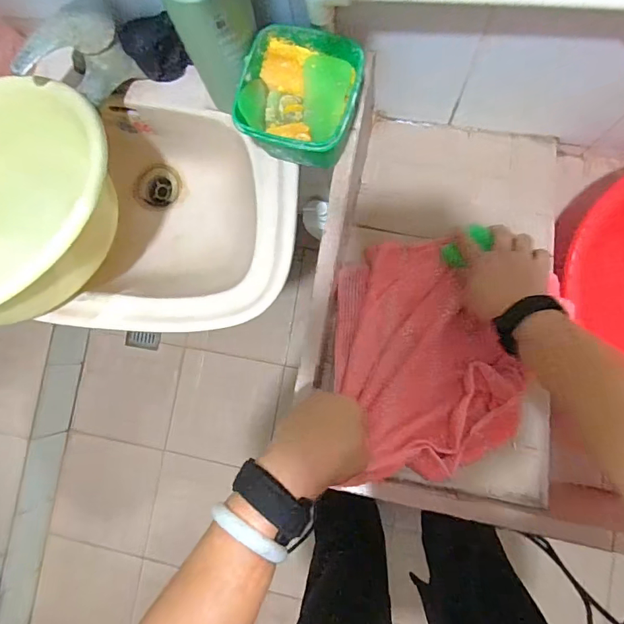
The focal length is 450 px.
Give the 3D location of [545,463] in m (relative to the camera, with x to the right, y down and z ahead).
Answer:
(0.253, 0.164, 0.488)

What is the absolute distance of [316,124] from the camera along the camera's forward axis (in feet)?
1.511

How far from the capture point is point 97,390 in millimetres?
1318

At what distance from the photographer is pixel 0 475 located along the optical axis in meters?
1.205

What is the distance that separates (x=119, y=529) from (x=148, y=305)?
1.014 metres

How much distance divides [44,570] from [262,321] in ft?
3.015

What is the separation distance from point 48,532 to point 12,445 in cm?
27.6

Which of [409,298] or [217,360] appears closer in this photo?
[409,298]

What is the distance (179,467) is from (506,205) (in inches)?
42.70

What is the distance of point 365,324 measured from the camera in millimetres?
541

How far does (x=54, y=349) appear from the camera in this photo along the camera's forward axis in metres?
1.229

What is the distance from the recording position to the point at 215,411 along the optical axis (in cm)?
127.3

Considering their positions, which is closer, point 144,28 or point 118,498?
point 144,28

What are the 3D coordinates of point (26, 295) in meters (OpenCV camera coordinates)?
(-0.300, -0.018, 0.473)

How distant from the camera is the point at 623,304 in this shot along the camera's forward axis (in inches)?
24.35

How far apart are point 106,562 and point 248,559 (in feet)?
3.886

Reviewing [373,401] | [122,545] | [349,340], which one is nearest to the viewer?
[373,401]

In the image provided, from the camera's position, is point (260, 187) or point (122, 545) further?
point (122, 545)

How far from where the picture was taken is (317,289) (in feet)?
1.644

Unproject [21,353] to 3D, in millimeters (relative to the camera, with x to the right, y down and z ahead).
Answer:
(-777, 112, 1205)

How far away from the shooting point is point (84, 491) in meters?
1.284

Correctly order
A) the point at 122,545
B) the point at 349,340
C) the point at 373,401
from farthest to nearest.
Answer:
1. the point at 122,545
2. the point at 349,340
3. the point at 373,401

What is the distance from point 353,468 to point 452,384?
0.179m
